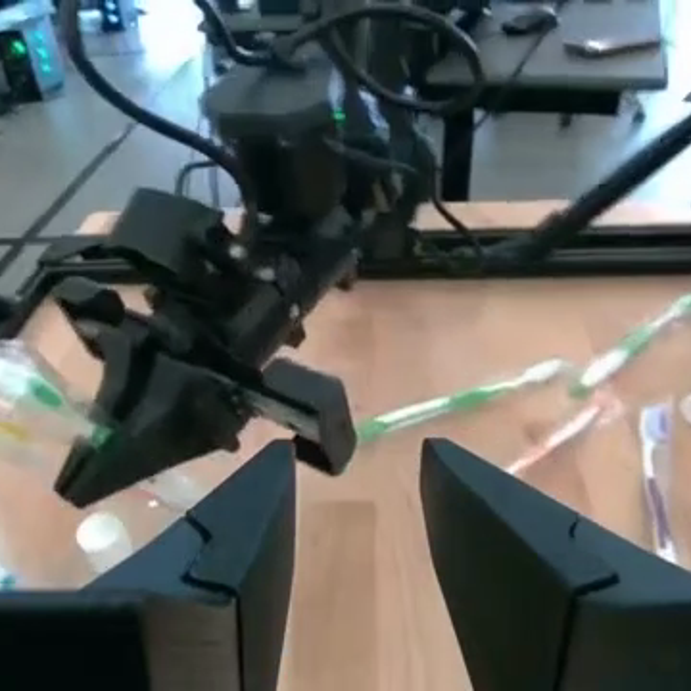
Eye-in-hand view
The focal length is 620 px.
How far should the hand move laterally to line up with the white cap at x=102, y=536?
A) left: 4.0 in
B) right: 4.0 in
A)
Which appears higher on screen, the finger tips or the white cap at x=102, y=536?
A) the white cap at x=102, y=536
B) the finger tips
B)
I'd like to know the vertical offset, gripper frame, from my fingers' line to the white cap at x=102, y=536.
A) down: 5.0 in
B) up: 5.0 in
A)
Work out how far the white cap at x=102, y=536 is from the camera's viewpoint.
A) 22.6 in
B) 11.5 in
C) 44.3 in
B)
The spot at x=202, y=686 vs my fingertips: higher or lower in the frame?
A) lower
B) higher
A)
